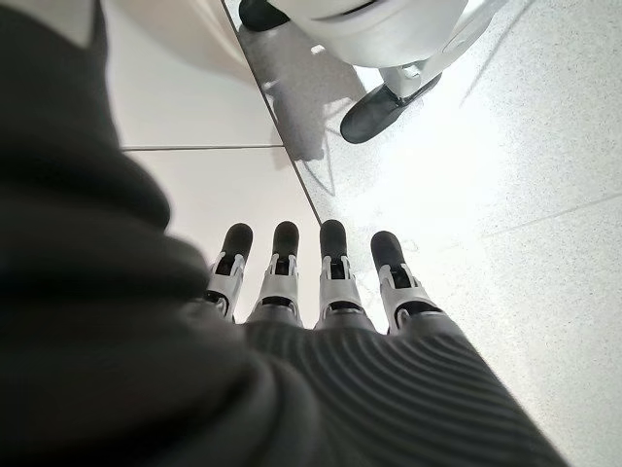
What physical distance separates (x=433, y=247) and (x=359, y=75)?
36.0 centimetres

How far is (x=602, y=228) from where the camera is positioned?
19.15 inches

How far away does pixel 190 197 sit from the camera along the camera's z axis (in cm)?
23.9

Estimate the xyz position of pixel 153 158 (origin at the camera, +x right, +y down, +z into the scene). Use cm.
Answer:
(-10.0, -5.8, 21.8)

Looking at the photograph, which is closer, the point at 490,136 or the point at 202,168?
the point at 202,168

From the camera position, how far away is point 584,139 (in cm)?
46.2

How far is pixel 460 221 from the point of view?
1.813 ft

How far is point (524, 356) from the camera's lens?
57.1cm

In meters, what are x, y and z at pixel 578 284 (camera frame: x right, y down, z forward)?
(0.535, 0.089, 0.521)

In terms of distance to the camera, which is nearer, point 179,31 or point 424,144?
point 179,31

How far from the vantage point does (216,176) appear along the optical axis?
0.936 feet

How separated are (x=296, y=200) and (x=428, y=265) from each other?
12.51 inches

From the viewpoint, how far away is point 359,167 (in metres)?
0.575

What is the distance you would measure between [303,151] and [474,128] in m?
0.307

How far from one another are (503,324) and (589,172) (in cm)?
30.7

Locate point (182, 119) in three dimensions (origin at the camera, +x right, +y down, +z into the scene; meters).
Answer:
(-0.096, -0.108, 0.267)

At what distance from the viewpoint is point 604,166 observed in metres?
0.461

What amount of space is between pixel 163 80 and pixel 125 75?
47 mm

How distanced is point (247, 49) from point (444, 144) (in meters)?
0.417

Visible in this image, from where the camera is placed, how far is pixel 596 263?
19.82 inches

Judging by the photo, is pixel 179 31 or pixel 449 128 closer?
pixel 179 31
